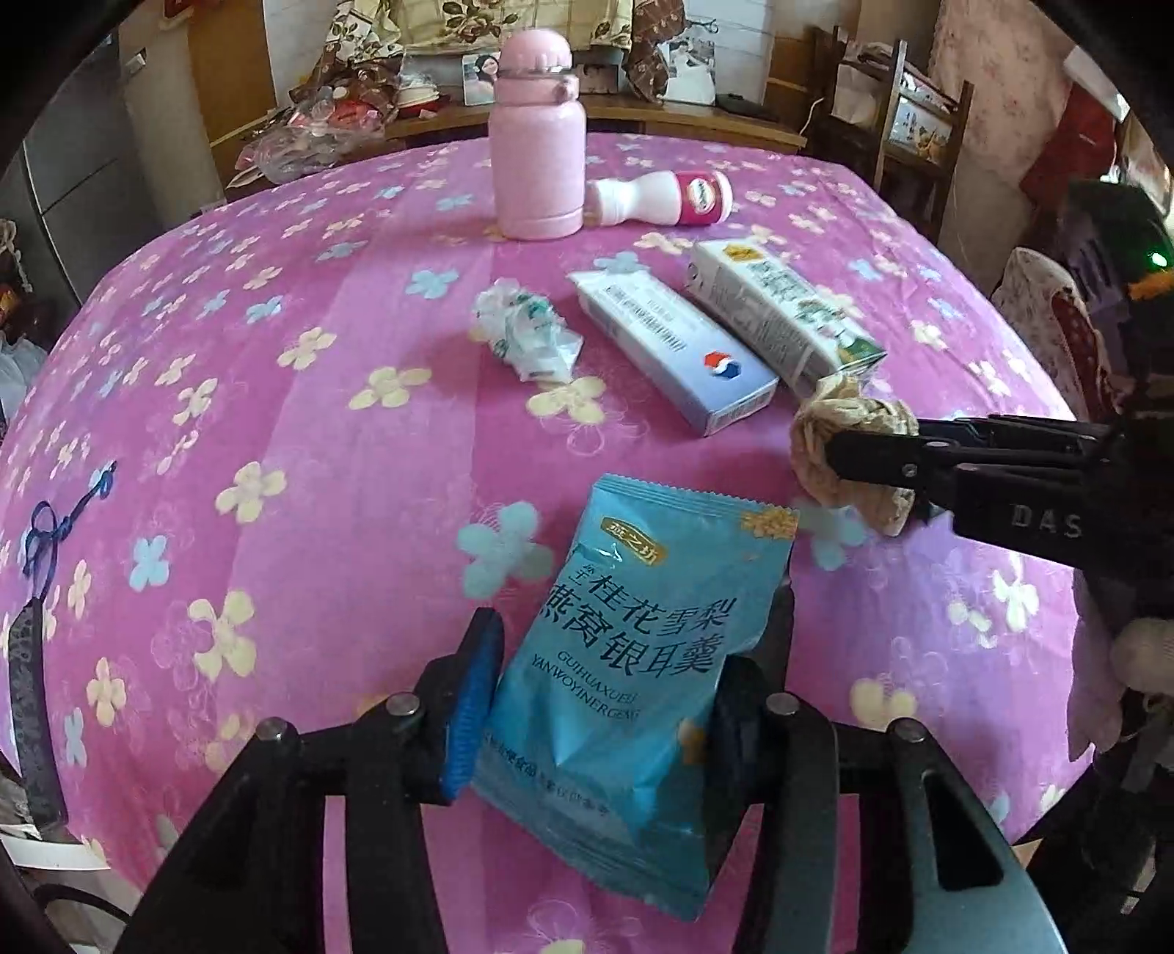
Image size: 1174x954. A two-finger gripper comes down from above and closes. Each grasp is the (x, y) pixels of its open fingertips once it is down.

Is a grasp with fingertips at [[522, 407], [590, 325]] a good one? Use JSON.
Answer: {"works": true}

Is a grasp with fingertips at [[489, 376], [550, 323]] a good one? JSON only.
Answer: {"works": true}

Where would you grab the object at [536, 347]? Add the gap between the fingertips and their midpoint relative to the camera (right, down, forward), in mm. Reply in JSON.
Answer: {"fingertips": [[476, 356], [598, 346]], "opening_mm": 58, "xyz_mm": [-23, -74, 205]}

